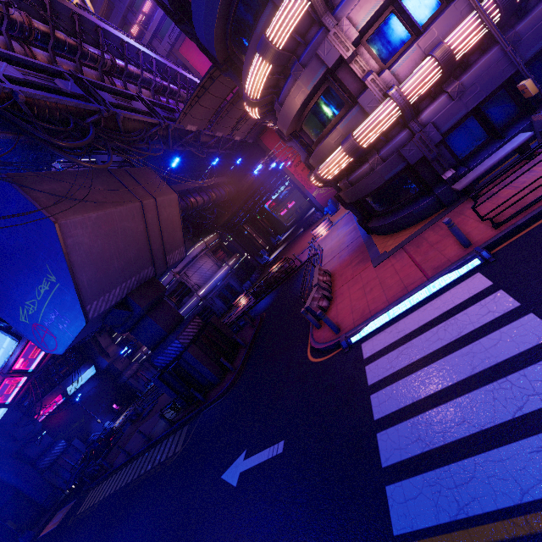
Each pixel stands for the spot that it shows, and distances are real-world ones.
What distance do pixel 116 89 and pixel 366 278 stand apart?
1748 centimetres

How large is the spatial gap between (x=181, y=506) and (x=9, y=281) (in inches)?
498

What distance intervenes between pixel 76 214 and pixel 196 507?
1261cm

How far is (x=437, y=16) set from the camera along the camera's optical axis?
9180 millimetres

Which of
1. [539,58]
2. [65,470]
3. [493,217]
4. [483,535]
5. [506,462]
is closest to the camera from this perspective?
[483,535]

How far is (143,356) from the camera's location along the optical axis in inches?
1668

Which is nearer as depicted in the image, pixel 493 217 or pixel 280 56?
pixel 493 217

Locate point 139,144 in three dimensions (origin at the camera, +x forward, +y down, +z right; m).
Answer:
(15.76, -7.36, -7.66)

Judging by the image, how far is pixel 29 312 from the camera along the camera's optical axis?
44.3ft

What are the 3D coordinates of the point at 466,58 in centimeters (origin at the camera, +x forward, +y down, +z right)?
(883, -694, 636)

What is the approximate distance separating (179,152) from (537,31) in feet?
125

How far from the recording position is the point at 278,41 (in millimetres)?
9633

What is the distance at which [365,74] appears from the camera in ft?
31.9

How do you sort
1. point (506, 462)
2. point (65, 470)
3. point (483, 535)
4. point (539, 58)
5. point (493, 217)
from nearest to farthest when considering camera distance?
point (483, 535) → point (506, 462) → point (493, 217) → point (539, 58) → point (65, 470)

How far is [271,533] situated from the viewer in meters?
5.96

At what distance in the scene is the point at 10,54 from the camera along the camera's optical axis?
34.5 ft

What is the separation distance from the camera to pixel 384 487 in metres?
4.90

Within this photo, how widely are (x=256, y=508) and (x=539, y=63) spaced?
1655 centimetres

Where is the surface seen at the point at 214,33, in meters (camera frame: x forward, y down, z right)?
(11.43, -10.02, -2.38)

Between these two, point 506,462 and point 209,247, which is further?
point 209,247

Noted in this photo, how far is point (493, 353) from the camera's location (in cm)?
524

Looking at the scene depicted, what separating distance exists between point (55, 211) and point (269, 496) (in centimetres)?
1329

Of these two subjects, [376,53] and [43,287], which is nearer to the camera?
[376,53]
